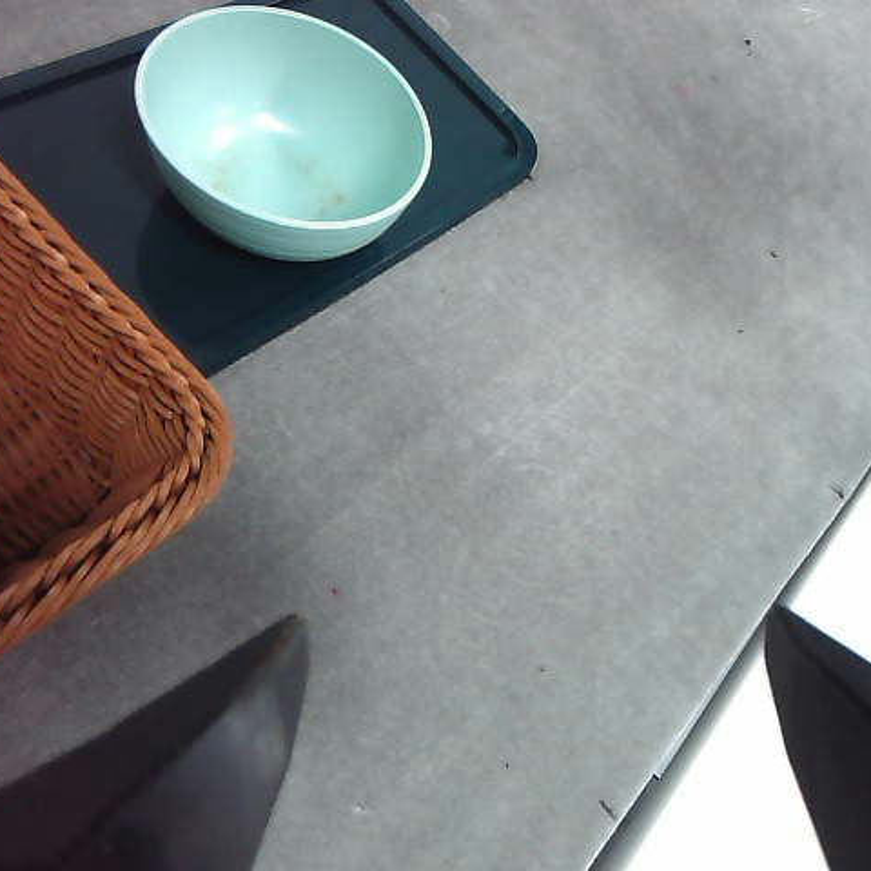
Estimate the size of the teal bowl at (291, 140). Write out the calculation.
Real size ≈ 12.0 cm
Edge pixels: (162, 33), (392, 221)
Apparent size = sqrt((392 - 162)^2 + (221 - 33)^2) = 297 px
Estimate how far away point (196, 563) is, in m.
0.32
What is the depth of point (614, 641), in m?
0.37
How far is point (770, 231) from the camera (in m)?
0.54
